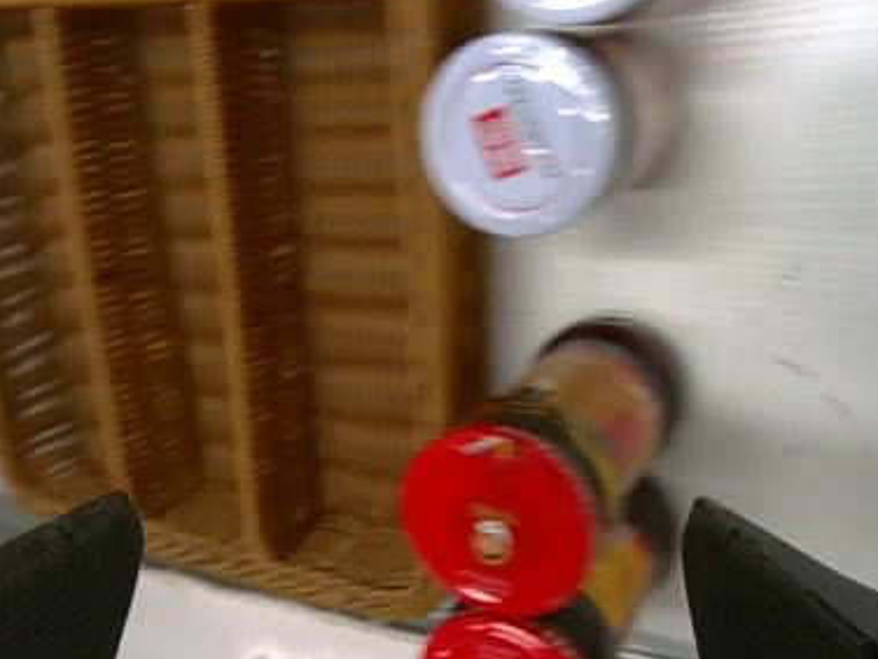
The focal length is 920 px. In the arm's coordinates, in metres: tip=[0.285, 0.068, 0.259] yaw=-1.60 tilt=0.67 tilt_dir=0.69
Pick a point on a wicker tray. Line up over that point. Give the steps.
Wicker tray: pixel (169, 45)
Going straight down, the gripper lands at: (729, 237)
Gap right in the picture ~ -0.264 m
Gap up in the picture ~ 0.065 m
Picture right, in the arm's axes = (cos(yaw), sin(yaw)) = (cos(-1.60), sin(-1.60)) = (-0.029, -1.000)
Picture up, in the arm's axes = (-sin(yaw), cos(yaw)) = (1.000, -0.029)
Move = gap right * picture right + gap up * picture up = -0.264 * (-0.029, -1.000) + 0.065 * (1.000, -0.029) = (0.073, 0.262) m
Goal = tip + move = (0.285, 0.068) + (0.073, 0.262) = (0.358, 0.330) m
Distance to move = sqrt(0.073**2 + 0.262**2) = 0.272 m
Lined up already (within 0.02 m)? 0.272 >= 0.02, so no
